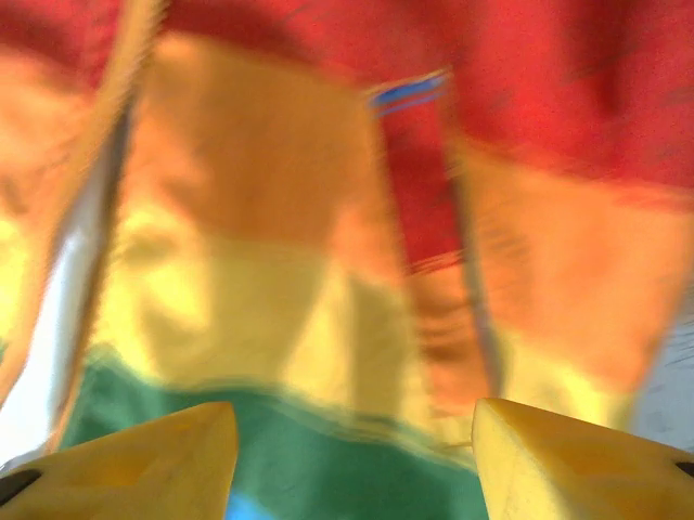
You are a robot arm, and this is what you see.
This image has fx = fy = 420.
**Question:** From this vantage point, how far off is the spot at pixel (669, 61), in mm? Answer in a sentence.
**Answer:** In this image, the depth of the spot at pixel (669, 61) is roughly 122 mm.

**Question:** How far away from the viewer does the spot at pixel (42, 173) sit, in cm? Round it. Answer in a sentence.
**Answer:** The spot at pixel (42, 173) sits 14 cm from the camera.

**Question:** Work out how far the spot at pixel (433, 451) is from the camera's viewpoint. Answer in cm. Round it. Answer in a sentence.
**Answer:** Relative to the camera, the spot at pixel (433, 451) sits at a depth of 17 cm.

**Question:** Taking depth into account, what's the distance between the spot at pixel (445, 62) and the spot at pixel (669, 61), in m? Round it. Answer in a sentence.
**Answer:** The spot at pixel (445, 62) and the spot at pixel (669, 61) sit about 0.06 m from each other.

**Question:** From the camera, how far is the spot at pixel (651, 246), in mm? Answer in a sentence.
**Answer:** The camera is separated from the spot at pixel (651, 246) by 138 mm.

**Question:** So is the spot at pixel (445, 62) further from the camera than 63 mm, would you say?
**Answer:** yep

